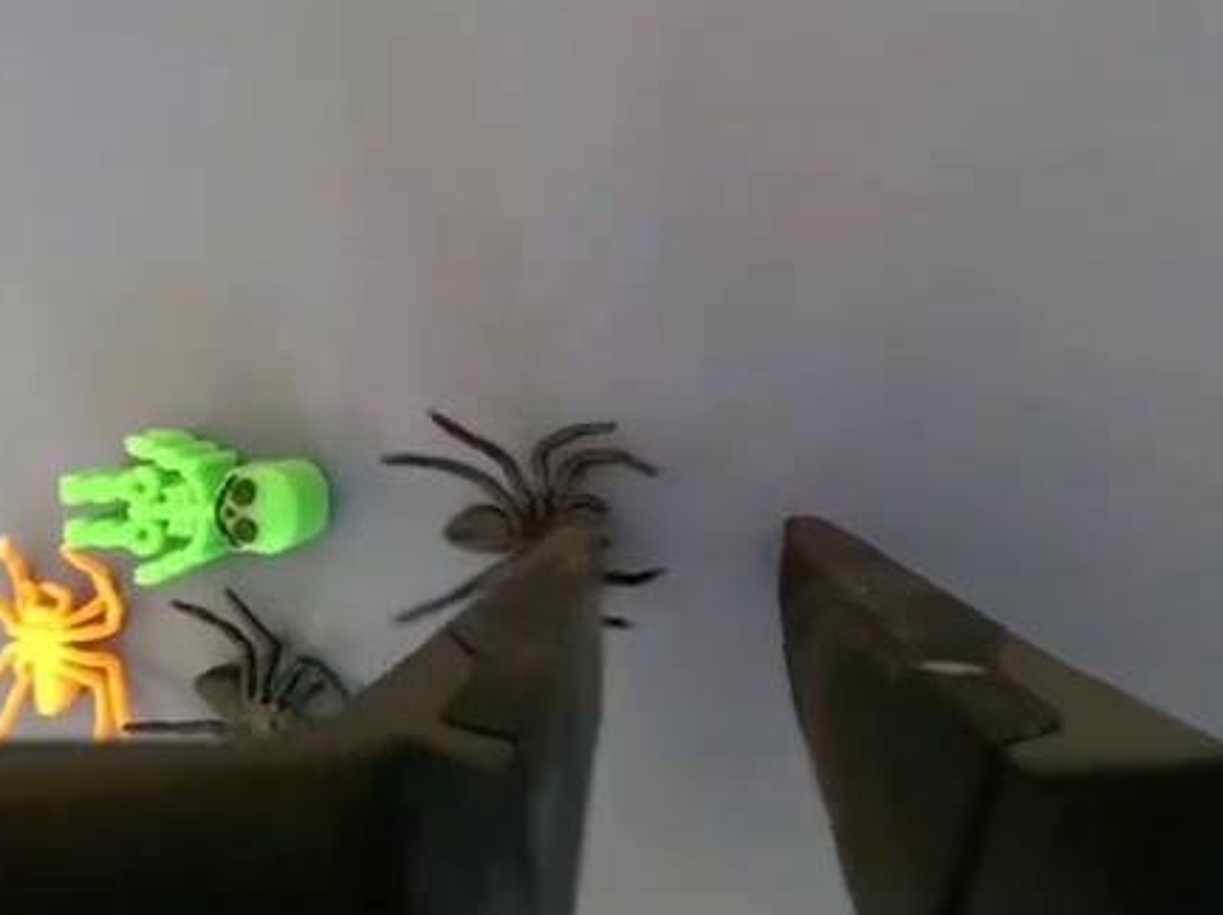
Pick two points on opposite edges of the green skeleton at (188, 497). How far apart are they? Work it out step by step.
True size ≈ 3.4 cm
Edge pixels: (63, 530), (315, 465)
Size in the image = √((315 - 63)² + (530 - 465)²) = 260 px
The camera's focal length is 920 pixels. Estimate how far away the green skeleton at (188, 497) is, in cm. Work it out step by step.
Distance from the camera = focal length · true size / size in the image = 920 · 3.4 / 260 = 12.0 cm
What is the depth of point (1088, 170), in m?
0.093
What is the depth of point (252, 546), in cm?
11.0
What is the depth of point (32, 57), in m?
0.123
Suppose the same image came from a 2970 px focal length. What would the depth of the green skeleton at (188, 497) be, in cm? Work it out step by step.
Distance from the camera = focal length · true size / size in the image = 2970 · 3.4 / 260 = 38.8 cm
